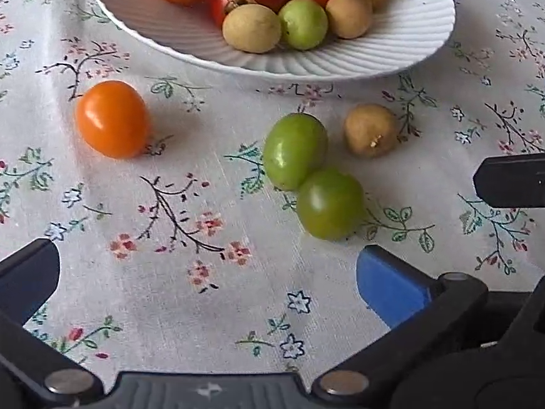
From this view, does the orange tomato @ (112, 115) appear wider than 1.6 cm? yes
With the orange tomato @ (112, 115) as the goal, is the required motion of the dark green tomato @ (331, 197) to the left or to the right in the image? left
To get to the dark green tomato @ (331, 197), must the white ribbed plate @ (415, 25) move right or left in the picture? left
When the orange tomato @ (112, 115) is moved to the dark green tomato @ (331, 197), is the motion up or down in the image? down
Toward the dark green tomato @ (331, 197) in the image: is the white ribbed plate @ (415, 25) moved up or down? down
